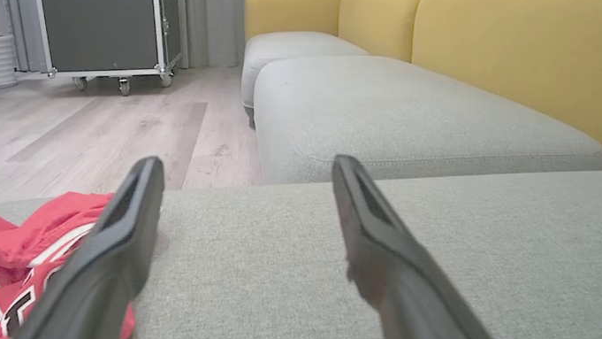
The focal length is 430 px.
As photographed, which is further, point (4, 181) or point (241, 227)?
point (4, 181)

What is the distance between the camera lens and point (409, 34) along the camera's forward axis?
174.6 cm

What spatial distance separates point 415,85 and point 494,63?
0.861 feet

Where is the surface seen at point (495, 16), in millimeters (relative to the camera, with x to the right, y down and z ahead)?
(510, -405, 1174)

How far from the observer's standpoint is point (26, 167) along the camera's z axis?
1.471m

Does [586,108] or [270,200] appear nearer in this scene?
[270,200]

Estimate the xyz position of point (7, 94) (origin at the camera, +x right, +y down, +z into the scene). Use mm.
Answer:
(-1909, -483, 2563)

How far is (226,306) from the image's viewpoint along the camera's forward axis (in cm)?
29.7

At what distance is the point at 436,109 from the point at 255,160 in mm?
848

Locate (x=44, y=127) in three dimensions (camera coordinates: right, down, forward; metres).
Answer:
(-1.226, -0.199, 1.925)

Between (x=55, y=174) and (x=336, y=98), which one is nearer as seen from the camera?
(x=336, y=98)

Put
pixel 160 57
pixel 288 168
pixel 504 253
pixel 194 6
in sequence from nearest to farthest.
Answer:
pixel 504 253 < pixel 288 168 < pixel 160 57 < pixel 194 6

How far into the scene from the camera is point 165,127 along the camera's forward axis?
6.408ft

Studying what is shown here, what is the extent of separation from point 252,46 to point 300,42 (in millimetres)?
266

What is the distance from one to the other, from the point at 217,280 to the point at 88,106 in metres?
2.303

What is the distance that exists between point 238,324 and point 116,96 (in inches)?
101.31

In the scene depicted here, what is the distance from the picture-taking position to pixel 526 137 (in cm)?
77.1

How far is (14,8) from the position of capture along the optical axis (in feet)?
10.338

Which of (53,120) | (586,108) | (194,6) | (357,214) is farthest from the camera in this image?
(194,6)

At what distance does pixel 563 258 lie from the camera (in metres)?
0.361

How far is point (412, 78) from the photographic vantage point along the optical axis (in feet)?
3.918

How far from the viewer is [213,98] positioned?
2.472 metres

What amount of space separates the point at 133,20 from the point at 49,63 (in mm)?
575
